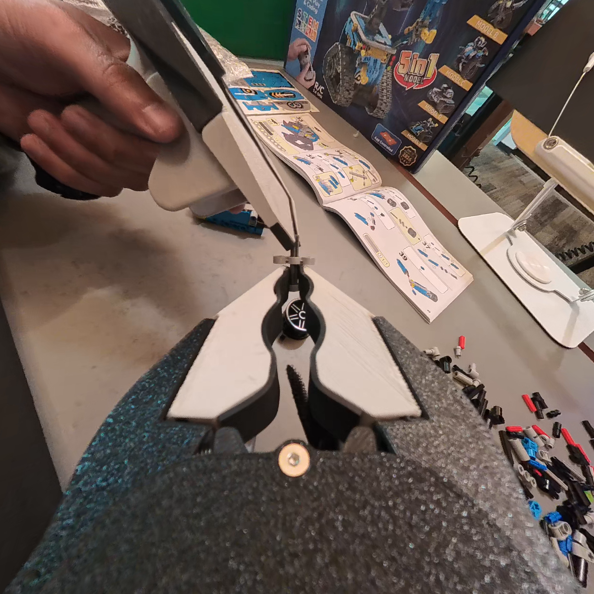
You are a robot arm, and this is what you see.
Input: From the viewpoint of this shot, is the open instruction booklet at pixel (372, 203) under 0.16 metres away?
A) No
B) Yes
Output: A
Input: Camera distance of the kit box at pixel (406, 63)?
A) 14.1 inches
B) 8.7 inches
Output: A
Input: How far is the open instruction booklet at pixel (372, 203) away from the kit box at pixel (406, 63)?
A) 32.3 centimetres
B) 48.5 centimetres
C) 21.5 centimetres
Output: C
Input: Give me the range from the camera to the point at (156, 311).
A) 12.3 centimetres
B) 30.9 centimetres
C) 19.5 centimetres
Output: C
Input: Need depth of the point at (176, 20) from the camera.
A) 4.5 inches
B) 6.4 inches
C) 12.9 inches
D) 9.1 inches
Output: A
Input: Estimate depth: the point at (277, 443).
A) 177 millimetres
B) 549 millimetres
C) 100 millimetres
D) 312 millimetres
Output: A
